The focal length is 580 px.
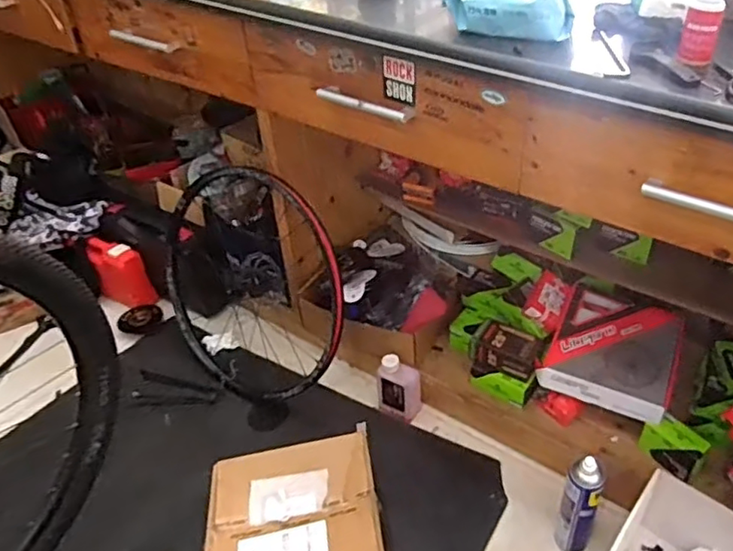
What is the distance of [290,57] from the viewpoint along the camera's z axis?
41.35 inches

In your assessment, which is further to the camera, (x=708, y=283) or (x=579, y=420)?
(x=579, y=420)

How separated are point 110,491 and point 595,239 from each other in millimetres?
1126

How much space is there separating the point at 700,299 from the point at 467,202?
0.532m

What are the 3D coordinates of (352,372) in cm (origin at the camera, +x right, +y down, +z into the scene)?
(-2.2, 23.7, 150.0)

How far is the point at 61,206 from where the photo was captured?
182.6 cm

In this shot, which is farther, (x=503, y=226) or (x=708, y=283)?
(x=503, y=226)

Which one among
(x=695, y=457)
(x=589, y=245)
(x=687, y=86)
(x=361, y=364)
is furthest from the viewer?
(x=361, y=364)

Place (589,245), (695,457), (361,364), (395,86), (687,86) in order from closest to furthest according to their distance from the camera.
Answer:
(687,86) → (395,86) → (695,457) → (589,245) → (361,364)

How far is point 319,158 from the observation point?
4.624 feet

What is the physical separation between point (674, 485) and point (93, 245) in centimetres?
153.0

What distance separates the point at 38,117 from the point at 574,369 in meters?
1.748

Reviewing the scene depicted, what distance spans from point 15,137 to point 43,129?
0.317 feet

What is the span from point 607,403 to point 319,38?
2.820ft

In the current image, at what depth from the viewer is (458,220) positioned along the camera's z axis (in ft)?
4.579

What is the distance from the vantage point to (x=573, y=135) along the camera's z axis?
76.8cm

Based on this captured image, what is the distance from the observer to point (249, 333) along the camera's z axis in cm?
145.3

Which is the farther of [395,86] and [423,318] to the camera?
[423,318]

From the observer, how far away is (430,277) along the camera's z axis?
1400 millimetres

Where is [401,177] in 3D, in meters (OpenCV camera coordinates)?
(0.095, -0.244, 1.435)

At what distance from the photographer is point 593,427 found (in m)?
1.167

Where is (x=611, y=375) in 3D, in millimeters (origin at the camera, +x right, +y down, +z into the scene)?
(495, 202, 1119)

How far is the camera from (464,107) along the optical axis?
85.8 cm
